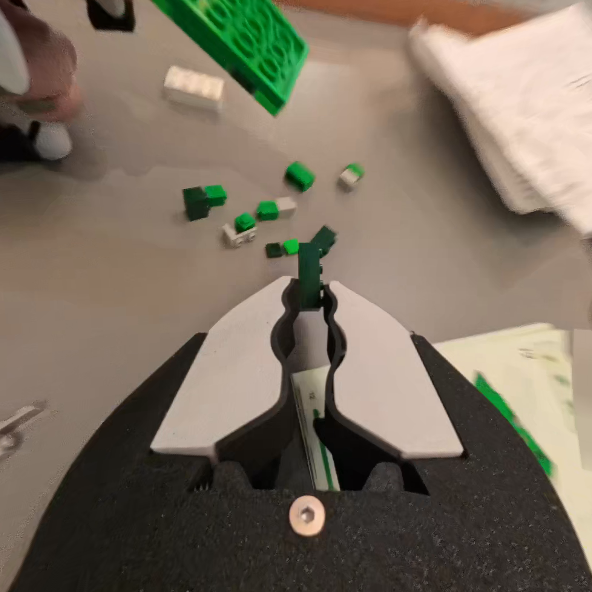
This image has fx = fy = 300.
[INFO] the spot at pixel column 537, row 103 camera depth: 8 in
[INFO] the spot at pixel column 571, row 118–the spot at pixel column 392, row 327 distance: 9 in
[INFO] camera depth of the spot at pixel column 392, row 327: 4 in
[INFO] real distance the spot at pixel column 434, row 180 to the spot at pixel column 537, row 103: 3 in
